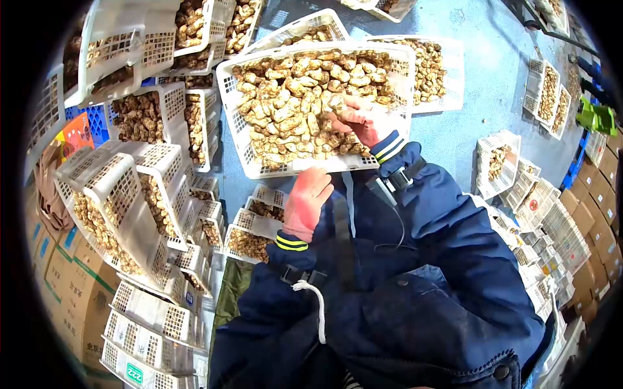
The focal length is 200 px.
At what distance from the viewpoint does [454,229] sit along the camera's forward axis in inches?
11.26

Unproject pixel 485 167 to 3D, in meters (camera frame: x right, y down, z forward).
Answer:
(1.089, -0.187, 1.041)

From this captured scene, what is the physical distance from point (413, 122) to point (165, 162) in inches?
42.95

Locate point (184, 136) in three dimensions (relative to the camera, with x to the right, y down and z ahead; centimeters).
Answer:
(-51.4, -21.0, 56.6)

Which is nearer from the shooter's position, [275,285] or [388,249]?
[275,285]

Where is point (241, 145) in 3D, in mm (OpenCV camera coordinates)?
(-235, -137, 506)

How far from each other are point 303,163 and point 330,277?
0.332 metres

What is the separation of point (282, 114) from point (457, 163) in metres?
1.212

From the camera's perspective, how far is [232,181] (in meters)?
1.112

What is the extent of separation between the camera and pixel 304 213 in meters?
0.380

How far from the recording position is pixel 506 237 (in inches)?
33.67

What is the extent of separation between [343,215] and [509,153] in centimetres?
139.9

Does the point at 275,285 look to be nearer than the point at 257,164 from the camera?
Yes

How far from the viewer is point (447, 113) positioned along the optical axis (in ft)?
2.943

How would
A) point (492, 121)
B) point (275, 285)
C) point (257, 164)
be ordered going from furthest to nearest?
point (492, 121) → point (257, 164) → point (275, 285)

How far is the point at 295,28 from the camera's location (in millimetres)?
423

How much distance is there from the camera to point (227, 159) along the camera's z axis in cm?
102.9

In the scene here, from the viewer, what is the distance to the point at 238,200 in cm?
119.4

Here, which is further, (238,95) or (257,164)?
(257,164)

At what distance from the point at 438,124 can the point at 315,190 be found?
36.16 inches

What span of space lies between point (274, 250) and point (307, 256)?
0.062m

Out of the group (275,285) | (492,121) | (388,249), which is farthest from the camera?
(492,121)

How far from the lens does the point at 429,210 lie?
31.8 centimetres
